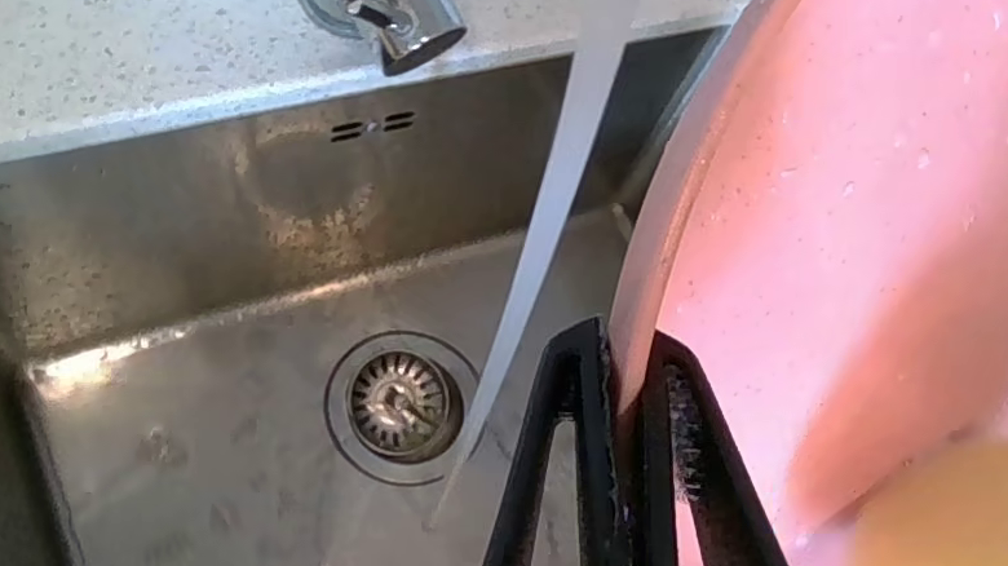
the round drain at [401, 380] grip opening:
10.2 cm
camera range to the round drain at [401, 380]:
63.4 cm
